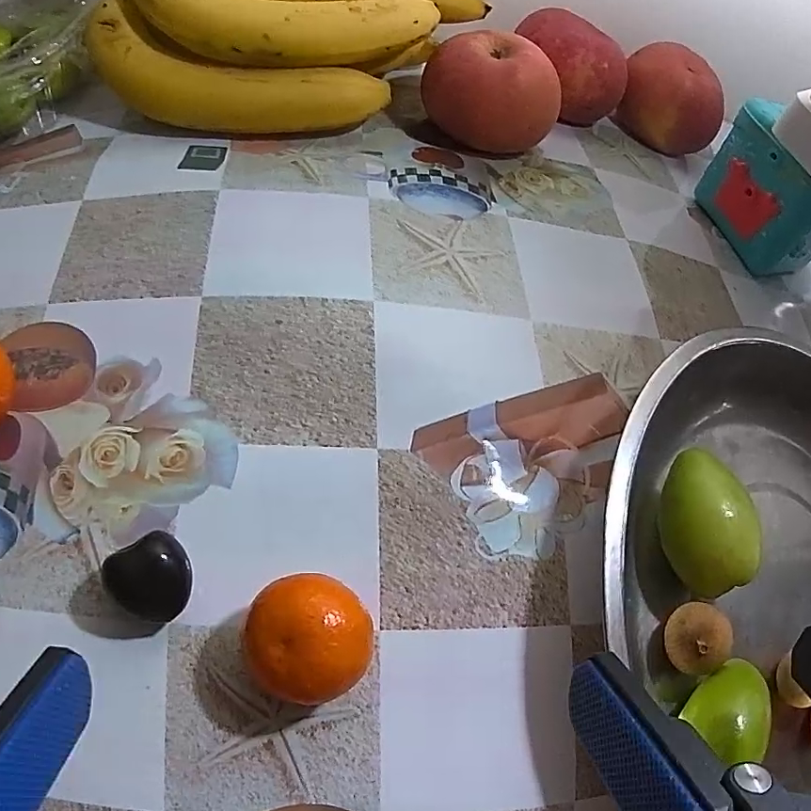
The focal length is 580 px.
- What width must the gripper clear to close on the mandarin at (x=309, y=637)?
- The mandarin at (x=309, y=637) has a width of 36 millimetres.
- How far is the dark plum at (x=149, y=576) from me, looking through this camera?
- In camera coordinates, the dark plum at (x=149, y=576) has a depth of 160 millimetres.
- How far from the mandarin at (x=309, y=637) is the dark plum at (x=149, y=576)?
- The mandarin at (x=309, y=637) lies at a distance from the dark plum at (x=149, y=576) of about 50 millimetres.
